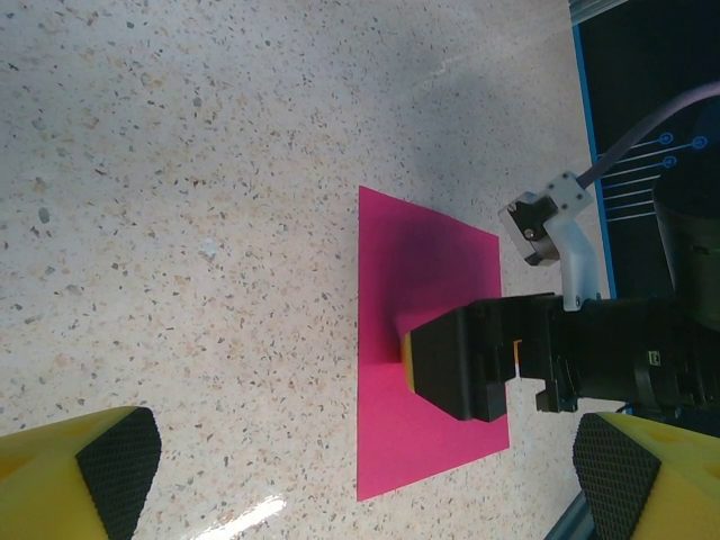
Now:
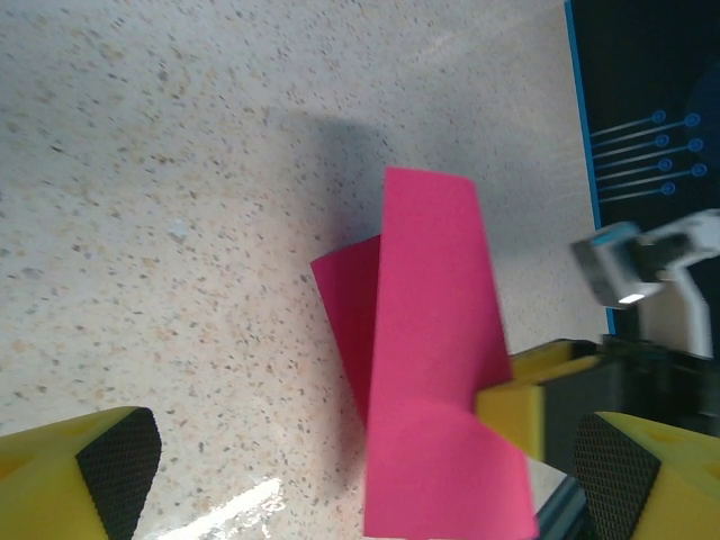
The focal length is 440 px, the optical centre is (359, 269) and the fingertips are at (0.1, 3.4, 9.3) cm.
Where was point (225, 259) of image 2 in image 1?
[251, 277]
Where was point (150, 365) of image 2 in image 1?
[180, 379]
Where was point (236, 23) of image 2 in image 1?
[265, 51]
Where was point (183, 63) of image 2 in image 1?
[216, 90]
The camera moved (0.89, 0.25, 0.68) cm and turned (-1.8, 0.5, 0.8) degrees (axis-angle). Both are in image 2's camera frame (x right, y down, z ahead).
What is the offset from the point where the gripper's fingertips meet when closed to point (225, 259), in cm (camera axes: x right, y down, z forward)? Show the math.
Same point in image 1: (251, 277)
Lens distortion: small
Without the rotation = (251, 277) rotated by (1.8, -0.5, -0.8) degrees = (247, 265)
Disparity in x = 247 − 225 = 22 px
Pixels from centre = 247 − 359 = -112 px
Depth = (focal length × move right − pixels from centre × move ahead) ÷ disparity = (440 × 0.89 − (-112) × 0.68) ÷ 22 = (391.6 − (-76.16)) ÷ 22 = 467.76 ÷ 22 = 21.3 cm
Right of the camera = (x − centre x) × depth ÷ focal length = (225 − 359) × 21.3 ÷ 440 = -6.5 cm
Down from the camera = (y − centre y) × depth ÷ focal length = (259 − 269) × 21.3 ÷ 440 = -0.5 cm
From the fingertips = (right, down, depth) − fingertips = (-6.5, -0.5, 21.3) − (0.1, 3.4, 9.3) = (-6.6, -3.9, 12.0) cm
Would closing now pinch that exact spot? no
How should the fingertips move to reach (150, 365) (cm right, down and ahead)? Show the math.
Same point in image 1: (180, 379)
Lens distortion: small
Without the rotation = (180, 379) rotated by (1.8, -0.5, -0.8) degrees = (178, 367)
Disparity in x = 178 − 150 = 28 px
Pixels from centre = 178 − 359 = -181 px
Depth = (focal length × move right − pixels from centre × move ahead) ÷ disparity = (440 × 0.89 − (-181) × 0.68) ÷ 28 = (391.6 − (-123.08)) ÷ 28 = 514.68 ÷ 28 = 18.4 cm
Right of the camera ≈ -8.9 cm
Down from the camera ≈ 4.0 cm
From the fingertips = (right, down, depth) − fingertips = (-8.9, 4.0, 18.4) − (0.1, 3.4, 9.3) = (-9.0, 0.6, 9.1) cm
Would closing now pinch that exact spot? no
